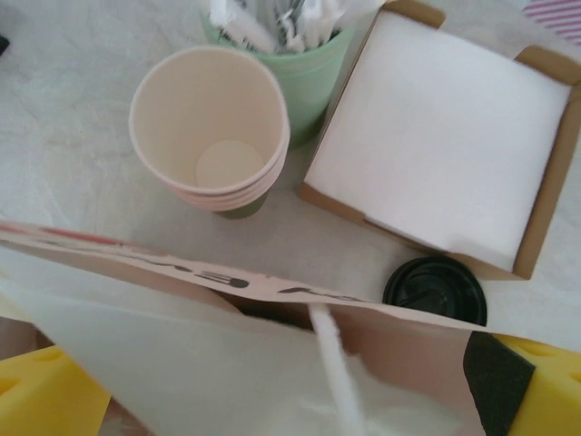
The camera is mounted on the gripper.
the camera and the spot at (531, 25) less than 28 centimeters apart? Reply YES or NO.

NO

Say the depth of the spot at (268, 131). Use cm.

approx. 23.8 centimeters

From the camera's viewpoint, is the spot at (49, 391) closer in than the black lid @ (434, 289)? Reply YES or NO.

YES

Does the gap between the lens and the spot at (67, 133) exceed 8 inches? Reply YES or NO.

YES

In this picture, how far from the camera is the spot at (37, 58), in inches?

approx. 14.5 inches

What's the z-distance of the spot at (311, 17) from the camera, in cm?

approx. 14.8 centimeters

